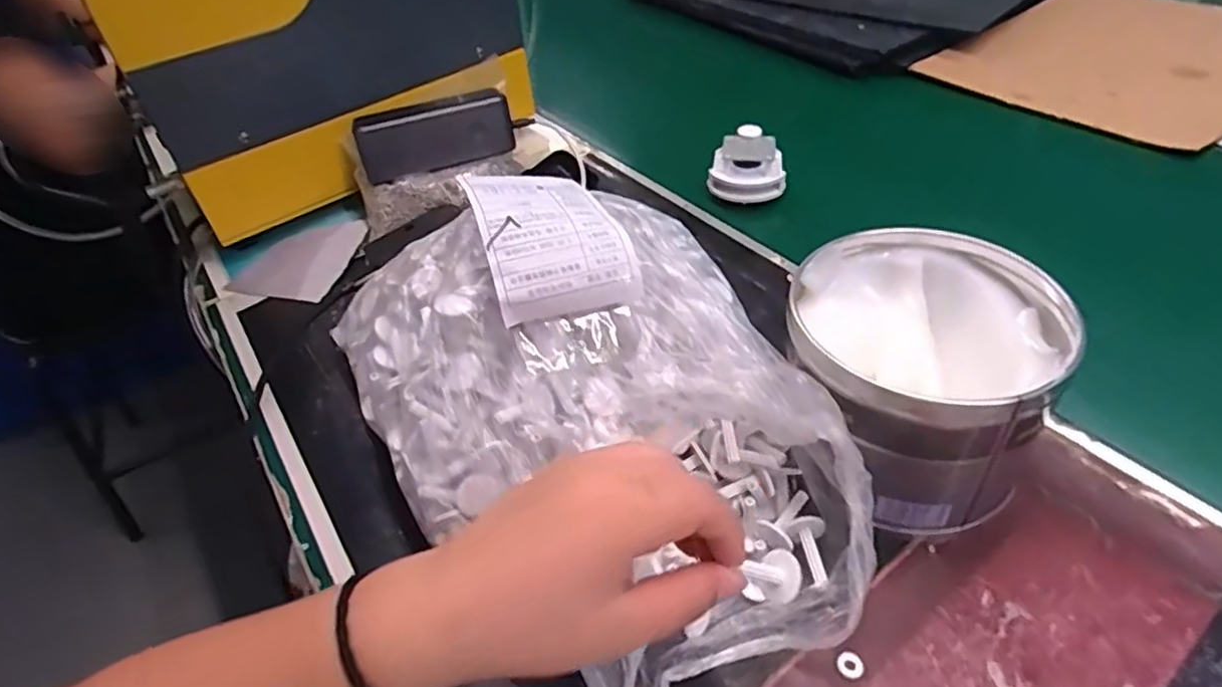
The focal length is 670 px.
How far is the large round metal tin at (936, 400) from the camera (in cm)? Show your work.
Edges: (932, 228), (932, 537)
True size: about 16.4 cm
Size in the image = 537 - 228 = 309 px
Distance from the camera = focal length * true size / size in the image = 670 * 16.4 / 309 = 35.6 cm
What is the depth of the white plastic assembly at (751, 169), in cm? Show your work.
Edges: (746, 123), (746, 205)
True size: about 7.2 cm
Size in the image = 205 - 123 = 82 px
Distance from the camera = focal length * true size / size in the image = 670 * 7.2 / 82 = 58.8 cm
